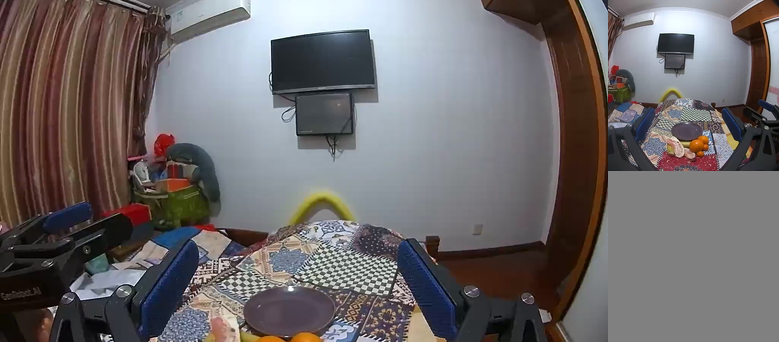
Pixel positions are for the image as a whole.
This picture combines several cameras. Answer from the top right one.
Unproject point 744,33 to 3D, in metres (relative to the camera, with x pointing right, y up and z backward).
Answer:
(1.319, 1.306, -1.454)

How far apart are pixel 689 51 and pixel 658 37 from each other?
75.1 cm

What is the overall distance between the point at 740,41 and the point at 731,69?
915 mm

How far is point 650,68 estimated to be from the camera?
1476 millimetres

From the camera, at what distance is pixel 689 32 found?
1.478m

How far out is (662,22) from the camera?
1302 mm

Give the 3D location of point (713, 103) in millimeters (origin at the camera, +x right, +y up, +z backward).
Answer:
(302, -275, -1183)

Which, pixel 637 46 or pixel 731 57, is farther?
pixel 731 57

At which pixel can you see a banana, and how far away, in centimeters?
(685, 144), 32.4 centimeters

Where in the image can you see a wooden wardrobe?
(759, 79)

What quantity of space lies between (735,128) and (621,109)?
1161 millimetres

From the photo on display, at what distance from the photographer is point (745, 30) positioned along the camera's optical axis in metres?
1.251

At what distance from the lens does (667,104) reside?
2.805ft

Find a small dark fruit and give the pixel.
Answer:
[693, 160]

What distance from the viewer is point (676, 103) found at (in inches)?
31.51

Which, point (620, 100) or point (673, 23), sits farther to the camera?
point (673, 23)

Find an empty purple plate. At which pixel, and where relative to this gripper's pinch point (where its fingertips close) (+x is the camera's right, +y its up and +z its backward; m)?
[686, 130], offset (-0.031, -0.261, -0.332)

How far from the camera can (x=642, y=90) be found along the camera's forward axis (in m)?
1.519

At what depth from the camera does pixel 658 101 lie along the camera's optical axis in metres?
1.640

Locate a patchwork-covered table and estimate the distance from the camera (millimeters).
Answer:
[696,113], 716 millimeters

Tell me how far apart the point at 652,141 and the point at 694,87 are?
147.5 centimetres
